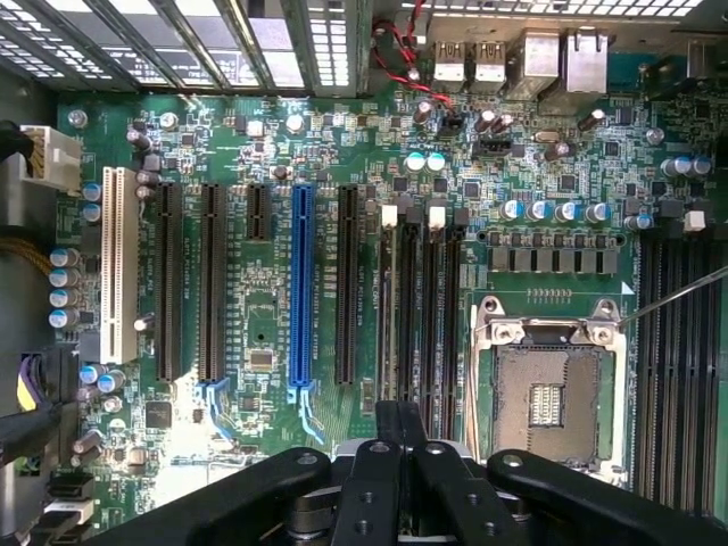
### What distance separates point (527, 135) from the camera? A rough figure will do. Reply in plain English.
It's roughly 0.21 m from the lens.

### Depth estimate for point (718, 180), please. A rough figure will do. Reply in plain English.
Estimated at 0.21 m.

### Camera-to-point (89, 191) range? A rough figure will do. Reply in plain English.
I'd say 0.20 m.

